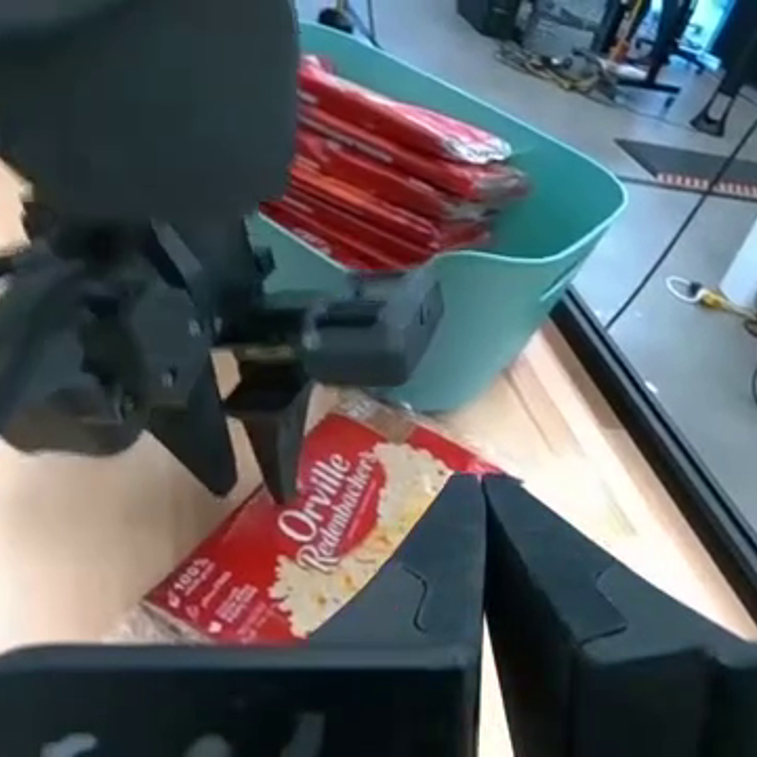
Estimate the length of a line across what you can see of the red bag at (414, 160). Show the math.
Actual size ≈ 13.4 cm
Opposite edges: (311, 129), (522, 193)
Size in pixels = √((522 − 311)² + (193 − 129)²) = 220 px
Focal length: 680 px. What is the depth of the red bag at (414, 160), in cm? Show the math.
Distance = focal length × actual size / size in pixels = 680 × 13.4 / 220 = 41.4 cm
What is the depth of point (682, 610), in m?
0.063
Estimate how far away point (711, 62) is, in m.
4.289
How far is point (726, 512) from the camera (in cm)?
38.3
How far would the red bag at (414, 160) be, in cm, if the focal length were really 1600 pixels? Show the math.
Distance = focal length × actual size / size in pixels = 1600 × 13.4 / 220 = 97.5 cm
